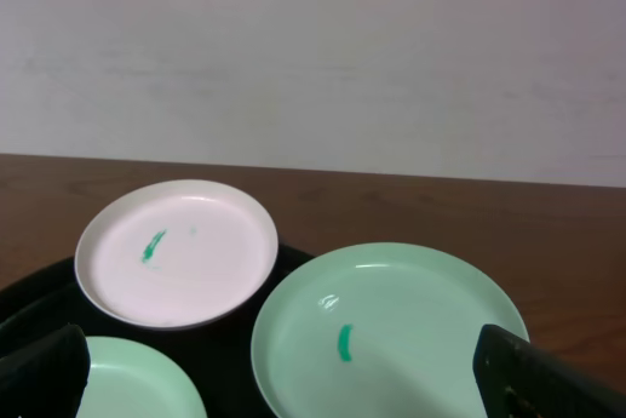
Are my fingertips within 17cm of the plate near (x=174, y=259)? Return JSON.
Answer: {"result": false}
